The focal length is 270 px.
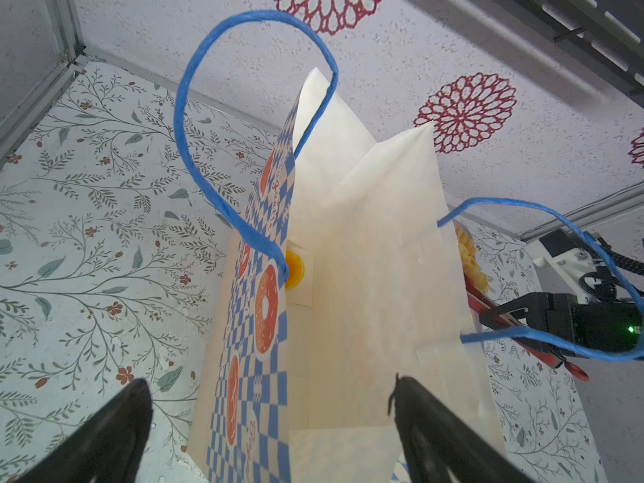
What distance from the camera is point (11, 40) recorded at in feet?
1.073

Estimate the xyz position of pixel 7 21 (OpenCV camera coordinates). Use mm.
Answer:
(-451, -300, 313)

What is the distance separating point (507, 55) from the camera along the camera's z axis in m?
0.499

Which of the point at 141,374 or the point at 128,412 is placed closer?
the point at 128,412

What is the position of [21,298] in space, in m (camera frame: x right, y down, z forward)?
(-0.343, 0.062, 0.256)

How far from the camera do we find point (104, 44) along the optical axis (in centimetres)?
44.6

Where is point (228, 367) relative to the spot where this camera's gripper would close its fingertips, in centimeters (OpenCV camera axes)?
(-5.7, 4.3, 11.2)

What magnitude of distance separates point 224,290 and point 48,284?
0.684 ft

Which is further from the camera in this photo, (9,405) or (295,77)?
(295,77)

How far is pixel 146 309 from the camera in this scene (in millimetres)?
317

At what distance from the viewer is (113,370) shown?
0.909 feet

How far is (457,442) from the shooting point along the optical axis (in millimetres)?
71

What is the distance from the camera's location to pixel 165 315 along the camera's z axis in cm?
32.7

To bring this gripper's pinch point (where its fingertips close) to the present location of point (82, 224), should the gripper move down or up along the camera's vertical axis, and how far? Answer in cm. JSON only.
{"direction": "up", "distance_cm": 7.1}

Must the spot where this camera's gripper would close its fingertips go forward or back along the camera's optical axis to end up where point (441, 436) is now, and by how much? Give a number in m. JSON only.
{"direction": "back", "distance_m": 0.017}

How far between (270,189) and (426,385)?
17.1 centimetres

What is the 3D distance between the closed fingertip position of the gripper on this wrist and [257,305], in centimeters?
7.3

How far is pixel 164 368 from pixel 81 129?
14.30 inches

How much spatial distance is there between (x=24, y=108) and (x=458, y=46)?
0.707 meters

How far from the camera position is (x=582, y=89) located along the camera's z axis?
0.550m

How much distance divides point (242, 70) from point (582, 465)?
3.098 feet

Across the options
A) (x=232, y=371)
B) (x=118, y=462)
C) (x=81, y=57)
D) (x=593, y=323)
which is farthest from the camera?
(x=81, y=57)

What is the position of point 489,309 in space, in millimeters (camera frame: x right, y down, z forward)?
(238, 93, 444)

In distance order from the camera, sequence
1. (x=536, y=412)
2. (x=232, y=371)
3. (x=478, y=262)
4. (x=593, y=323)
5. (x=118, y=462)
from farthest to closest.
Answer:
(x=478, y=262) > (x=536, y=412) > (x=593, y=323) > (x=232, y=371) > (x=118, y=462)

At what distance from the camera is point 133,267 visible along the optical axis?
328 millimetres

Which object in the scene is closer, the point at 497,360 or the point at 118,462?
the point at 118,462

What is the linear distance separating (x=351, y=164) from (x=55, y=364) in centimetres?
38.5
